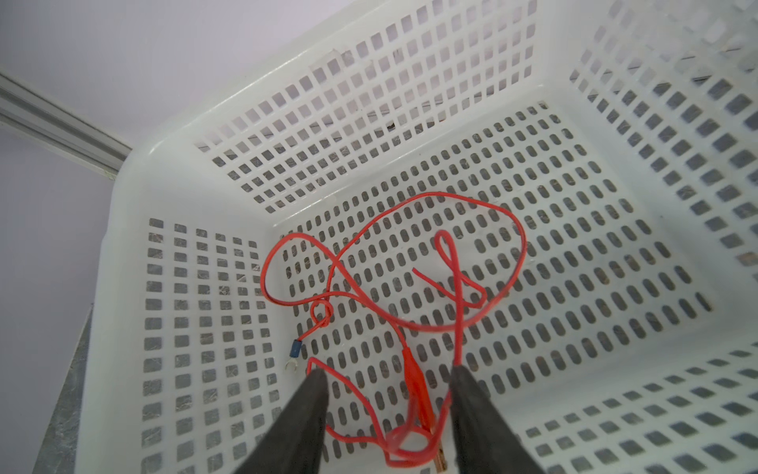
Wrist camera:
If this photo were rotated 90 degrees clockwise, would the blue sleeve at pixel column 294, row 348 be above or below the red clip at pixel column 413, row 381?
above
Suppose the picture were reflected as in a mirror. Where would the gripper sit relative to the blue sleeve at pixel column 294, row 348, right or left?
left
